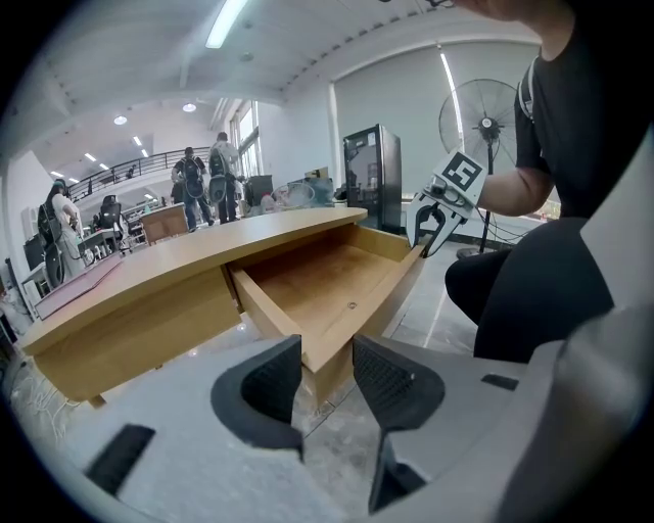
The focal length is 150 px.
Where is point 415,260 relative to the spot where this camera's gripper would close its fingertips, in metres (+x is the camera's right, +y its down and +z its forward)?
(0.136, -0.050, 0.117)

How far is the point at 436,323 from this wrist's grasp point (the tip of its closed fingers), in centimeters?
68.8

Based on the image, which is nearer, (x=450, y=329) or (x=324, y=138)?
(x=450, y=329)

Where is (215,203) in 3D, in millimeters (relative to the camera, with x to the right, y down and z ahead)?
(-1890, -946, 2215)

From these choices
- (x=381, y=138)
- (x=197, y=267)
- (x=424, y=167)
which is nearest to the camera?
(x=197, y=267)

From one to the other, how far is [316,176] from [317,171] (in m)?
0.088

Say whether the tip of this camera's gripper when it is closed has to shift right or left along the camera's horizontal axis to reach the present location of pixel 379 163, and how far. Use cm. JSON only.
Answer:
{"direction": "right", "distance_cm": 41.8}

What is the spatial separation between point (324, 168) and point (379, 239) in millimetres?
2446

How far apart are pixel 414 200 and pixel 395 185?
1242 millimetres

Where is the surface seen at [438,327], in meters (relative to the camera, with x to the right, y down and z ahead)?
(0.477, 0.289, 0.533)

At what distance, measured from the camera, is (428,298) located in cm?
71.1

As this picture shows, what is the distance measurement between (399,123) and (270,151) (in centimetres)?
294.7

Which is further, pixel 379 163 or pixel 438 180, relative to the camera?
pixel 379 163

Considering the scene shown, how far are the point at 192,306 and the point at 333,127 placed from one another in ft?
9.567

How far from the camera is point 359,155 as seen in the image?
46.12 inches

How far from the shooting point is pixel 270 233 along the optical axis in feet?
0.777

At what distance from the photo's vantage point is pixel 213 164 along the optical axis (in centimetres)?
193.8

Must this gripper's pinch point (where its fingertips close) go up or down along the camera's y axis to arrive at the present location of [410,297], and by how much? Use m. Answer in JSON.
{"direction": "down", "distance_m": 0.151}

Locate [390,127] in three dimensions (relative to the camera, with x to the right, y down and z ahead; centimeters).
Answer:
(88.7, -180.6, 162.5)

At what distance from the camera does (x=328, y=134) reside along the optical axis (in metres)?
2.075

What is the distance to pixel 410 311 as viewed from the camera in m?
0.654

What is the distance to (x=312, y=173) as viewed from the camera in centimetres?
248.8

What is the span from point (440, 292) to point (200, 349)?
1.226 m

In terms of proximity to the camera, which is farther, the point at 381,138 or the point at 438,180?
the point at 381,138

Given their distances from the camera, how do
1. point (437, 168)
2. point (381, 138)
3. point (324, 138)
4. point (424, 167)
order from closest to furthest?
point (437, 168)
point (381, 138)
point (424, 167)
point (324, 138)

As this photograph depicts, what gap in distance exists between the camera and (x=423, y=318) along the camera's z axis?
0.598 m

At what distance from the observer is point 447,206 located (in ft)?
0.762
